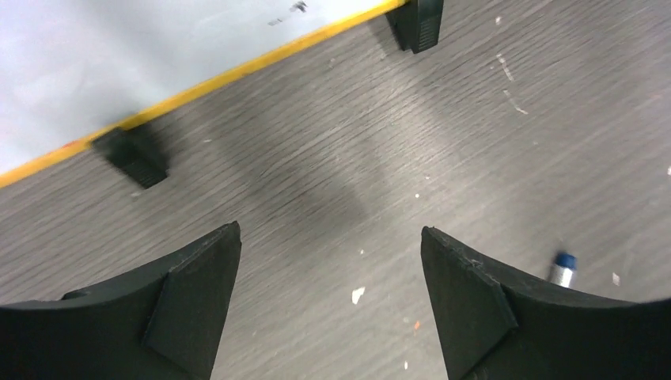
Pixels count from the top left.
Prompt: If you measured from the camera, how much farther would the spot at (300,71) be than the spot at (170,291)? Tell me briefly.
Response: About 82 millimetres further away.

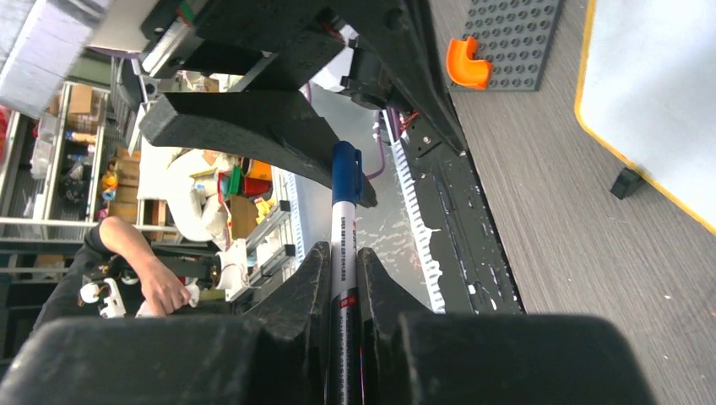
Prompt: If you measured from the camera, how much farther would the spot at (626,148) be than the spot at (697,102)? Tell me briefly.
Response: About 84 millimetres further away.

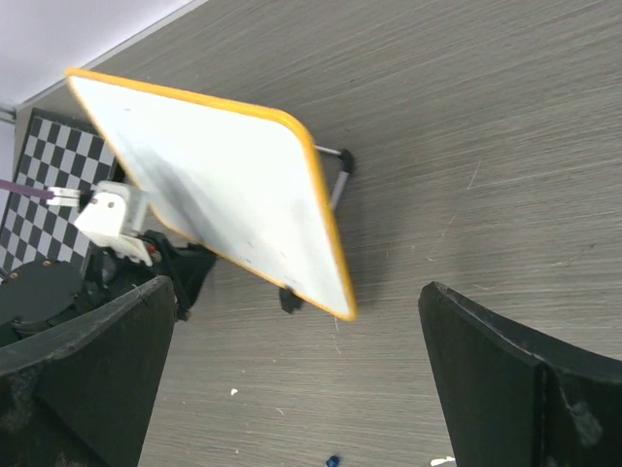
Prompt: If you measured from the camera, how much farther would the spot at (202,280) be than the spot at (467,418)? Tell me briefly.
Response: About 360 millimetres further away.

